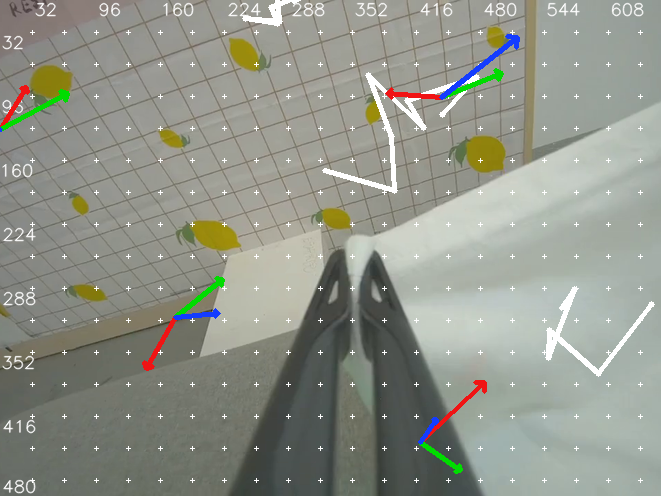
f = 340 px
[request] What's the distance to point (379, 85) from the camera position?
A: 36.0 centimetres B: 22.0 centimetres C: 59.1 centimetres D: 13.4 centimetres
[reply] C
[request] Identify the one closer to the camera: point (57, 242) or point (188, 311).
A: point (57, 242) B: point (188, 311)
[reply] A
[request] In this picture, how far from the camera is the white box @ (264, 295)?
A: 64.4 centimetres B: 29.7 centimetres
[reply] A
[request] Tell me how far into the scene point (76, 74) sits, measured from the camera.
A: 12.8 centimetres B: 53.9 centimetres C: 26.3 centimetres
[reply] B
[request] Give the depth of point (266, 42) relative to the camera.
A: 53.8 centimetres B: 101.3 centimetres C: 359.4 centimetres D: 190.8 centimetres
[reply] A
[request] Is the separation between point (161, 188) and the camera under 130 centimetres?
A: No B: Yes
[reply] B
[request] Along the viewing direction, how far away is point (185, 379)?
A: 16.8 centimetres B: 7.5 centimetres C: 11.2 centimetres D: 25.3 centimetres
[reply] D
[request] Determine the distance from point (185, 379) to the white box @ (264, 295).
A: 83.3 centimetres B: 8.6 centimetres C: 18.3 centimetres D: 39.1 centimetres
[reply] D
